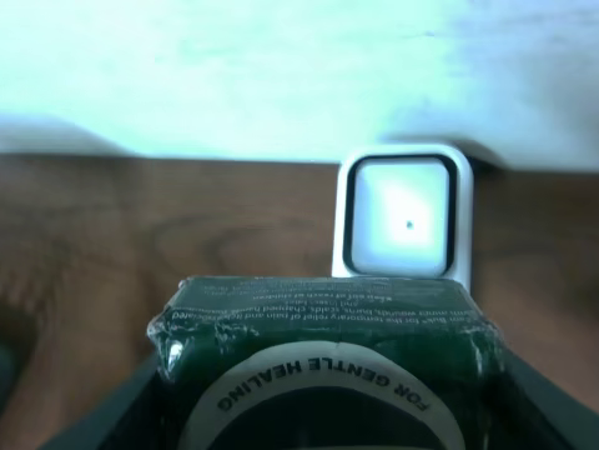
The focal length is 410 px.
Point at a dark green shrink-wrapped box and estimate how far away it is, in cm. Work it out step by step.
Pixel: (312, 363)
Opposite edges: (160, 363), (502, 363)
Span in the image = 502 - 160 = 342 px
Actual span ≈ 6.2 cm
Distance from the camera = focal length × actual span / span in the image = 410 × 6.2 / 342 = 7.4 cm
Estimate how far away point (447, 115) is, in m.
0.283
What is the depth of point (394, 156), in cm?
27.0
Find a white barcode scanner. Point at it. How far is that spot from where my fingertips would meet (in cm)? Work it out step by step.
Where the fingertips would meet: at (310, 372), depth ≈ 9.5 cm
White barcode scanner: at (404, 183), depth ≈ 26.0 cm
Ahead = object depth - fingertip depth = 26.0 - 9.5 = 16.5 cm
Right of the fingertips ≈ 6.0 cm
Down from the fingertips ≈ -6.0 cm
Distance = √(ahead² + right² + down²) = √(16.5² + 6.0² + (-6.0)²) = 18.6 cm
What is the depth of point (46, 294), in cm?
45.2
